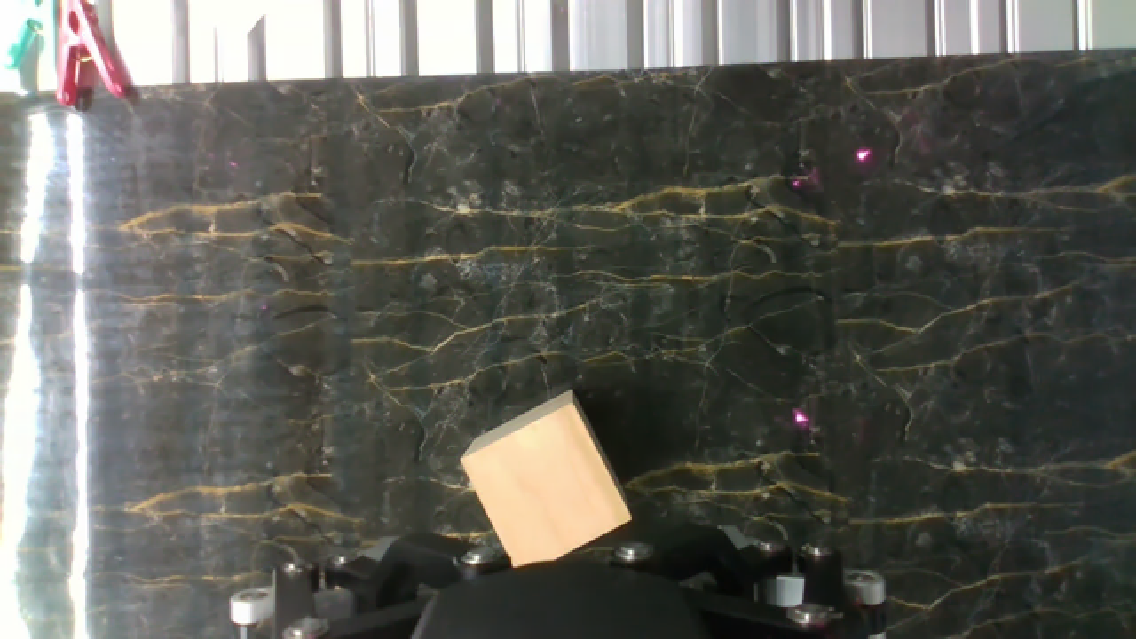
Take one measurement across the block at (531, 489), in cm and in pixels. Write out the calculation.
Actual size ~ 6.0 cm
Endpoints: (487, 512), (603, 454)
Size in pixels = sqrt((603 - 487)**2 + (512 - 454)**2) = 130 px
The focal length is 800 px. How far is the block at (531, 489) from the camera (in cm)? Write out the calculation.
Distance = focal length * actual size / size in pixels = 800 * 6.0 / 130 = 36.9 cm
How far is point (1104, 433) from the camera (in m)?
0.437
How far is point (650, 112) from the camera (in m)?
0.432
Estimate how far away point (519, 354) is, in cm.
43.0
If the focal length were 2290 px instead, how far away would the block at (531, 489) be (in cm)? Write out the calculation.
Distance = focal length * actual size / size in pixels = 2290 * 6.0 / 130 = 105.7 cm
